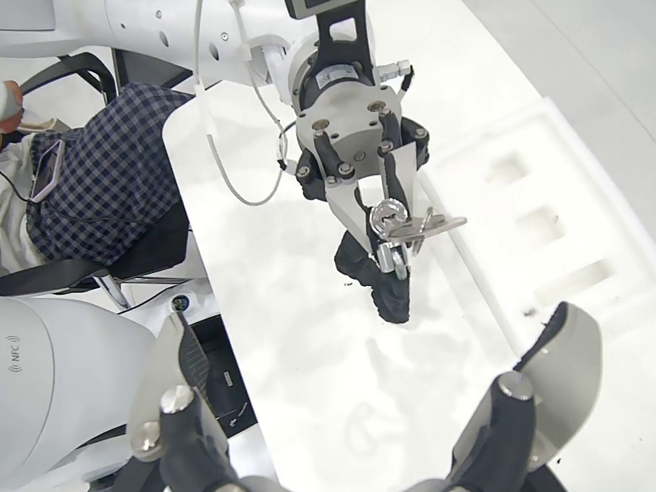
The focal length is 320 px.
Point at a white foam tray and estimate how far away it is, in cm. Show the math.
Location: (552, 231)
Edges: (489, 126), (596, 318)
Span in pixels = √((596 − 489)² + (318 − 126)²) = 220 px
Actual span ≈ 29.6 cm
Depth = focal length × actual span / span in pixels = 320 × 29.6 / 220 = 43.1 cm
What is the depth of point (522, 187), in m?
0.423
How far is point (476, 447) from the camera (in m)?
0.072
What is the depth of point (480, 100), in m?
0.482
